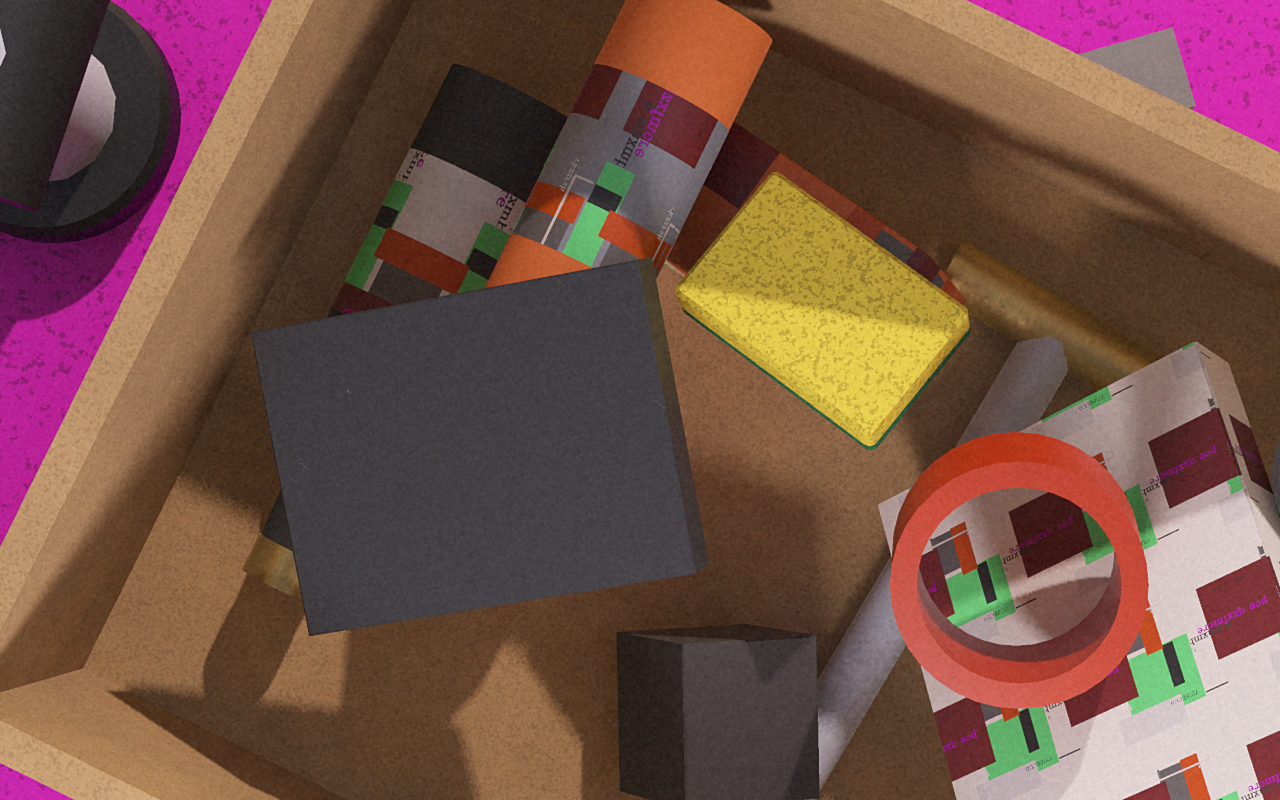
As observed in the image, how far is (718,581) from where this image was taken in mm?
1271

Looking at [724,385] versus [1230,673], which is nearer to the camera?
[1230,673]

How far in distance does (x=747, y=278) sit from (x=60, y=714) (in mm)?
314

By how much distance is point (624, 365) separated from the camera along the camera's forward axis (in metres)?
1.099

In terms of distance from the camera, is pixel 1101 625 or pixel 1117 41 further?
pixel 1117 41

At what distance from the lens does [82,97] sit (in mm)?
1181

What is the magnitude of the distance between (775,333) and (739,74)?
0.343ft

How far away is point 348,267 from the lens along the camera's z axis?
127.7 cm

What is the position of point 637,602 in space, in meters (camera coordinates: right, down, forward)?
(-0.001, 0.088, 1.271)

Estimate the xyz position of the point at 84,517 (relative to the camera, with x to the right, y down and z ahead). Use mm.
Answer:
(-210, 44, 1109)

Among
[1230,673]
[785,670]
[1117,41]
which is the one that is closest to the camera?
[1230,673]

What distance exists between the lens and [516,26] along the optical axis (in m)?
1.280

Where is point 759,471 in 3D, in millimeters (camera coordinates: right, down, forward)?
(52, 31, 1273)

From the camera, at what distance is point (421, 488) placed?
111.9 centimetres

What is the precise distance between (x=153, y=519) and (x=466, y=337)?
225 millimetres

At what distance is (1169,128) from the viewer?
105.9 cm

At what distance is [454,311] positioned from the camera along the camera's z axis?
3.643 feet

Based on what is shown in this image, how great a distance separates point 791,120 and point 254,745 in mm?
357

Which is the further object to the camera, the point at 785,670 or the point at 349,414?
the point at 785,670

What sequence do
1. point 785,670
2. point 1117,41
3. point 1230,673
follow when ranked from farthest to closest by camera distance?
point 1117,41
point 785,670
point 1230,673

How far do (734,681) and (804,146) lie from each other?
24.2 centimetres

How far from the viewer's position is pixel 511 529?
1113 mm

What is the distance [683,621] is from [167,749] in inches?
9.23
